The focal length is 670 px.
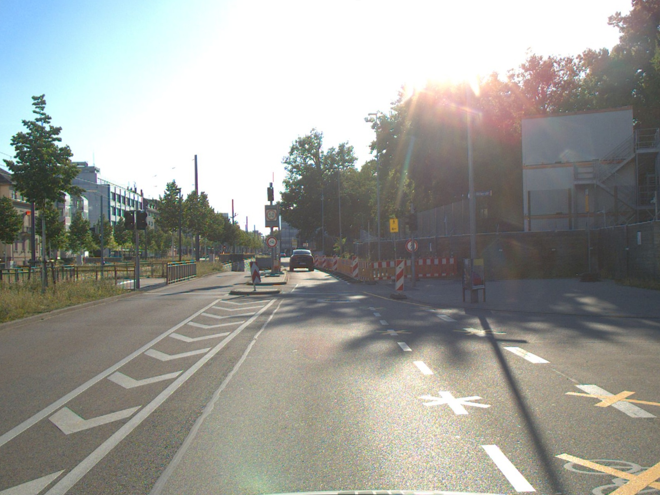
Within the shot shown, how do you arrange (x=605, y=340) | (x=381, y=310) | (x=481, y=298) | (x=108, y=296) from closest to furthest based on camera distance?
(x=605, y=340)
(x=381, y=310)
(x=481, y=298)
(x=108, y=296)

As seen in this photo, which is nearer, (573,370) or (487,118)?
(573,370)

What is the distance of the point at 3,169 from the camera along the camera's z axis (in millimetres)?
21949

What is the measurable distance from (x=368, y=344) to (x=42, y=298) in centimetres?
1085

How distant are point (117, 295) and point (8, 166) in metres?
5.36

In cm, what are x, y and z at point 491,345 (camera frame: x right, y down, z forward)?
(258, 150, 1062)

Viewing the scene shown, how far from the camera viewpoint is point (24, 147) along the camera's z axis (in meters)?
22.3

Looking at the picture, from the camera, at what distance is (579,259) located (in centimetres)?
3081

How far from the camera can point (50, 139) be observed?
22.5 m

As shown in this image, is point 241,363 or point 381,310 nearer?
point 241,363

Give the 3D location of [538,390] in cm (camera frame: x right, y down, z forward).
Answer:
(230, 150, 727)

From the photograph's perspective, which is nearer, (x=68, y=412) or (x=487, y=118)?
(x=68, y=412)

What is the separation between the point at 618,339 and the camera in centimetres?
1106

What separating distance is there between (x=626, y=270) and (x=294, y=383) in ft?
68.8

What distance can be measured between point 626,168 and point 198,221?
31.9 metres

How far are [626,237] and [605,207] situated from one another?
669 cm

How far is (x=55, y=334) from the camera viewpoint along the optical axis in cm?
1279

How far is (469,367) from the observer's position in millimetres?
8569

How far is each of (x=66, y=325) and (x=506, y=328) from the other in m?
9.32

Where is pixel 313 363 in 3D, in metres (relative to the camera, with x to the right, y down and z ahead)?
(-0.23, 1.52, 9.19)

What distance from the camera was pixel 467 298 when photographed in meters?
21.6

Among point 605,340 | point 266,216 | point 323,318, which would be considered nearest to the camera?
point 605,340

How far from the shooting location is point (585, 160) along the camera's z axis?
3715 centimetres
